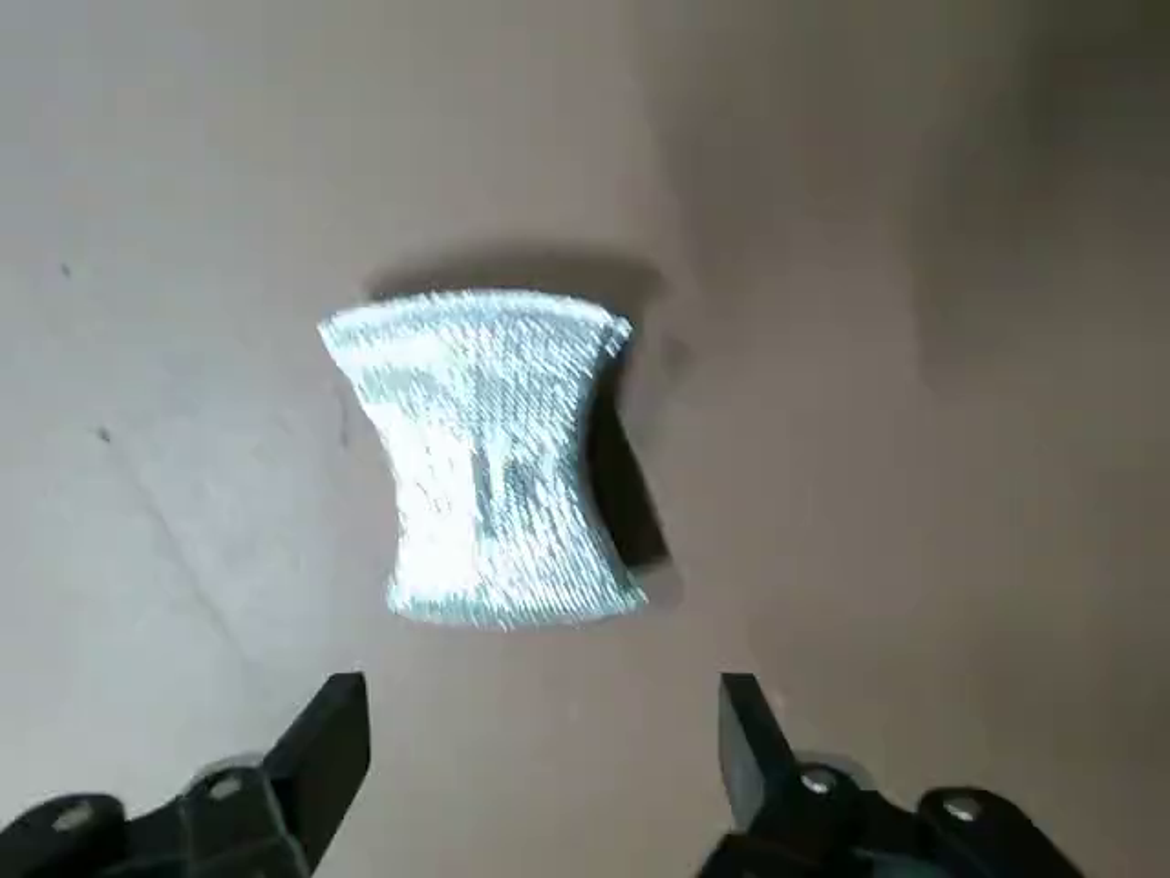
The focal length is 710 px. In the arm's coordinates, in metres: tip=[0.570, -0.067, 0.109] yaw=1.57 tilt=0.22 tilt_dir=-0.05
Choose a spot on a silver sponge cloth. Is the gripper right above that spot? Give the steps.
Silver sponge cloth: at (487, 458)
Where the gripper would land: (565, 517)
Error right in the picture: about -0.026 m
Error up in the picture: about 0.020 m
Picture right, in the arm's axes = (cos(yaw), sin(yaw)) = (cos(1.57), sin(1.57)) = (0.001, 1.000)
Picture up, in the arm's axes = (-sin(yaw), cos(yaw)) = (-1.000, 0.001)
Move = error right * picture right + error up * picture up = -0.026 * (0.001, 1.000) + 0.020 * (-1.000, 0.001) = (-0.020, -0.026) m
New position = tip + move = (0.570, -0.067) + (-0.020, -0.026) = (0.550, -0.093) m
Length of the move = sqrt((-0.020)^2 + (-0.026)^2) = 0.033 m
Lined up (within 0.02 m)? 0.033 >= 0.02, so no
